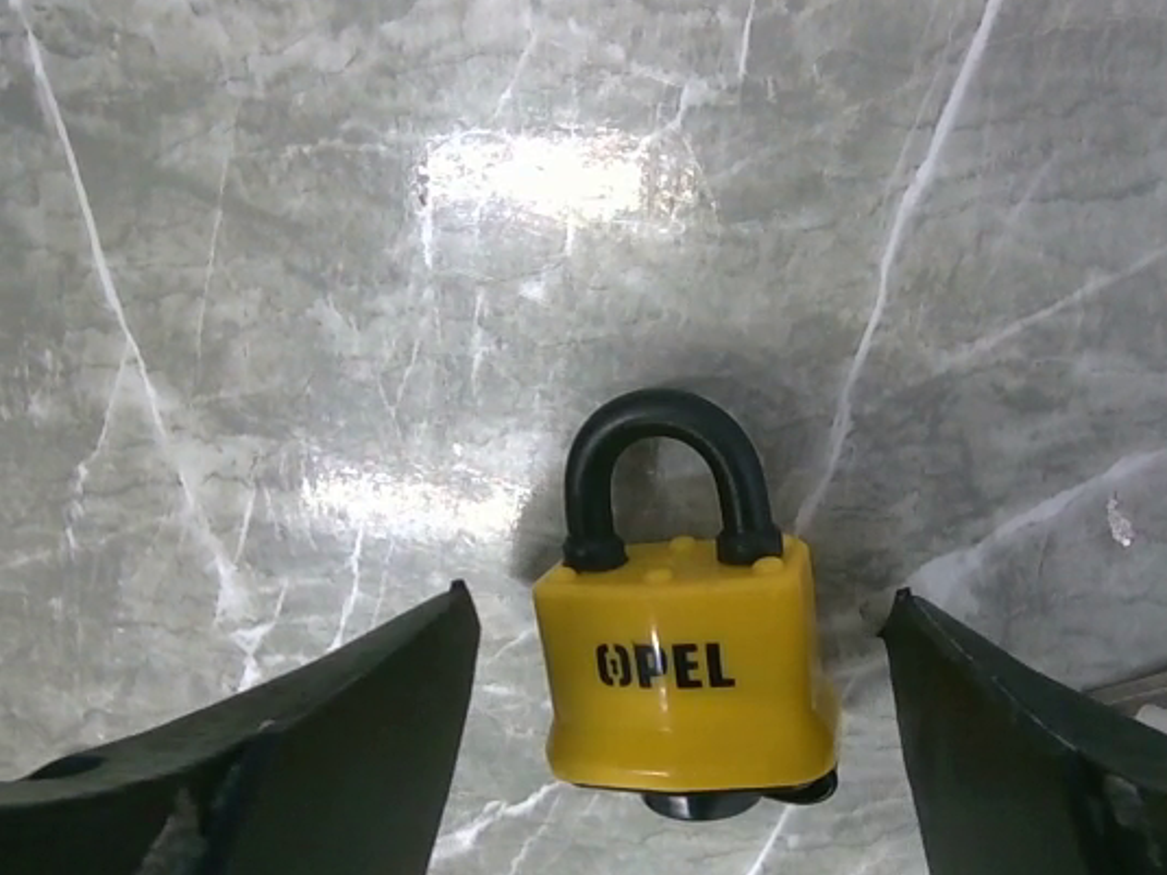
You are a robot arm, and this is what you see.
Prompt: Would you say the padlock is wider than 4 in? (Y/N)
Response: N.

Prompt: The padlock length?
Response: 2.8 in.

